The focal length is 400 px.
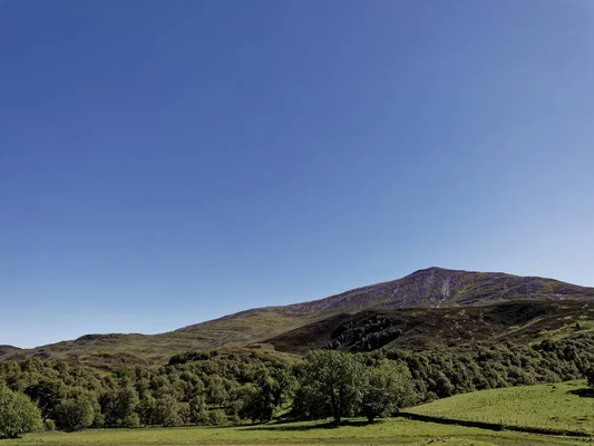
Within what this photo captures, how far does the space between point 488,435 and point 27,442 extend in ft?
268

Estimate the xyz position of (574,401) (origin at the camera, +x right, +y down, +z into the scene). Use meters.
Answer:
(51.24, 33.25, 72.81)

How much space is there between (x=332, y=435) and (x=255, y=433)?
55.1ft

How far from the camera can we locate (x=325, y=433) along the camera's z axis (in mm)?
69360

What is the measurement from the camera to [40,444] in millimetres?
72679

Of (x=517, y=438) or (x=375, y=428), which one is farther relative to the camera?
(x=375, y=428)

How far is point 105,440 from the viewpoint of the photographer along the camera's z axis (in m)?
74.3

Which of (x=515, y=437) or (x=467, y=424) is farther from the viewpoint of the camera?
(x=467, y=424)

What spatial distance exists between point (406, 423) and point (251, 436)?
93.3 ft

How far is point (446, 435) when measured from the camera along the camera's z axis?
6124cm

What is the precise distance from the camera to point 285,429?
256 feet

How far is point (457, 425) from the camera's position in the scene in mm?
67817

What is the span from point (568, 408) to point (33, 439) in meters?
101

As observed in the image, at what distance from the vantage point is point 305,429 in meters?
75.7

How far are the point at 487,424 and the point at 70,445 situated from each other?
69.8m

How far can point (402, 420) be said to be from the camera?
251ft

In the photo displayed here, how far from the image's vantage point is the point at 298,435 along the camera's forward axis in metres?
69.4

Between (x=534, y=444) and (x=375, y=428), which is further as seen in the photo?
(x=375, y=428)

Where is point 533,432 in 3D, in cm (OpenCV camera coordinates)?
(3484, 3098, 5821)

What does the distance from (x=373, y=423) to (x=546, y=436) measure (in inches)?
1243

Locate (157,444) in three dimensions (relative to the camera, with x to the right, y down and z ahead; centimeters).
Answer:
(-2337, 3745, 6751)
